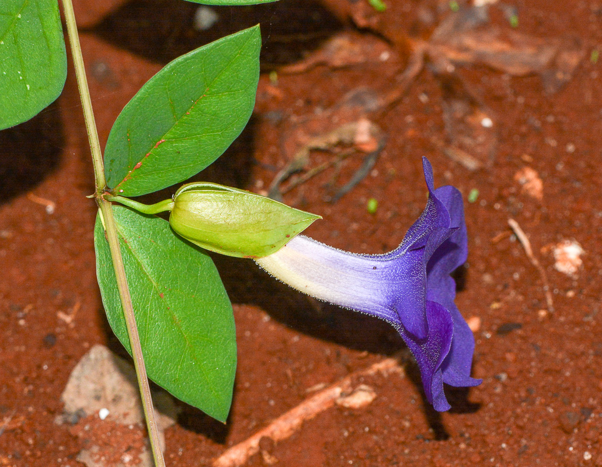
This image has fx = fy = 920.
### Checking: how far is the spot at x=17, y=60 from my camera right now?
I'd say 154 millimetres.

### What's the length of the vector from the fallen plant debris @ x=331, y=142 to the green leaf @ x=171, y=311?
That's roughly 66 millimetres.

### Which of the fallen plant debris @ x=331, y=142 and the green leaf @ x=171, y=311 is the camera farther from?
The fallen plant debris sits farther back.

### What's the distance to the spot at x=417, y=143 from the camera position?
I'd say 207 millimetres.

### Distance of the spot at x=193, y=150 from the lens?
Approximately 155 millimetres.

